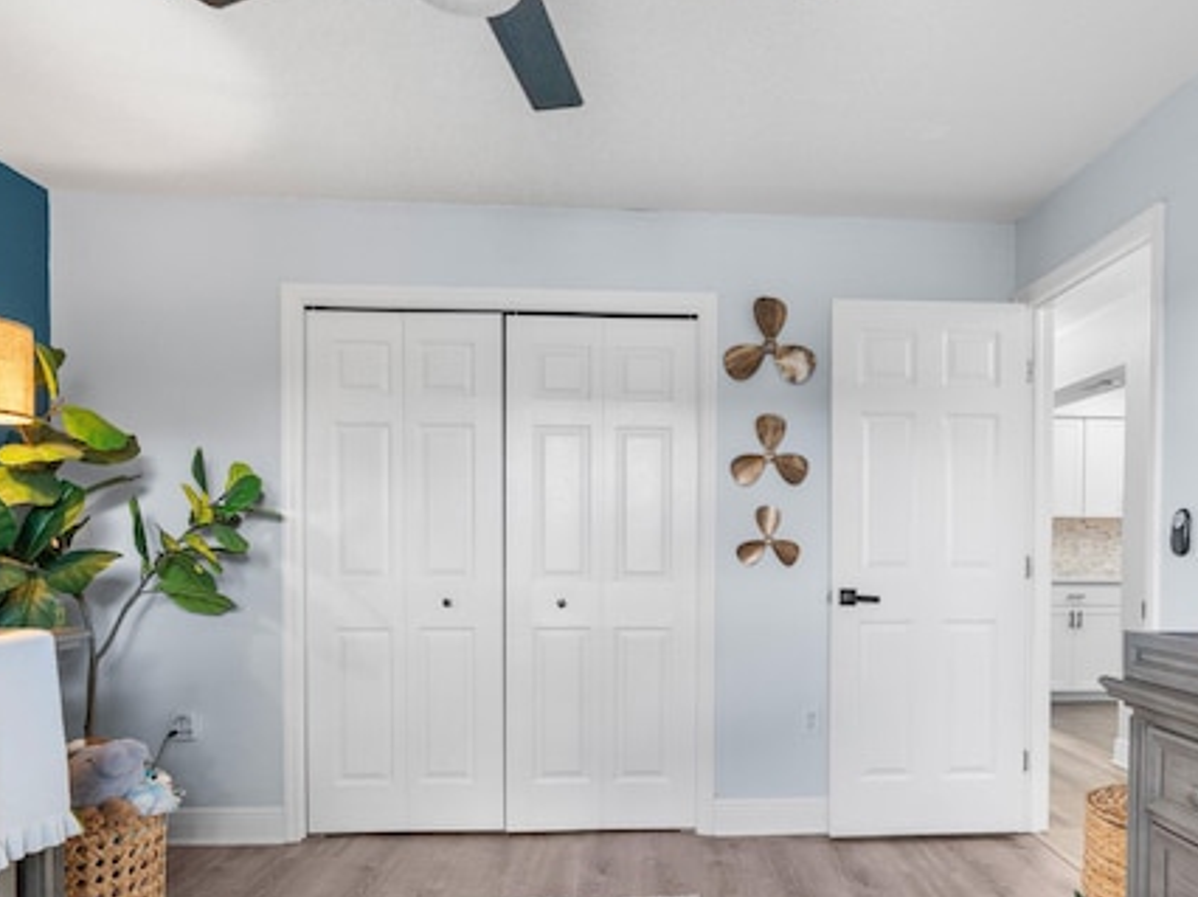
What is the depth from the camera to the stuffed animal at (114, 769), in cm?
234.8
